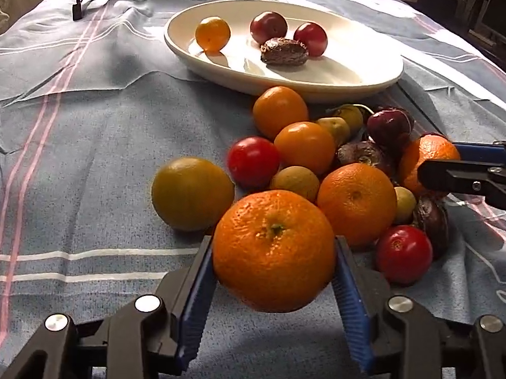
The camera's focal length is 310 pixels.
<question>Viewing this photo on a small screen that starts at the top and scrolls down, which of the small orange fruit @ [275, 243] or the red tomato @ [252, 161] comes into view first?</question>
<answer>the red tomato</answer>
<question>In 'the small orange fruit @ [275, 243] is ___ the camera than the red tomato @ [252, 161]', which phrase, closer to or farther from, would make the sentence wrong?</question>
<answer>farther from</answer>
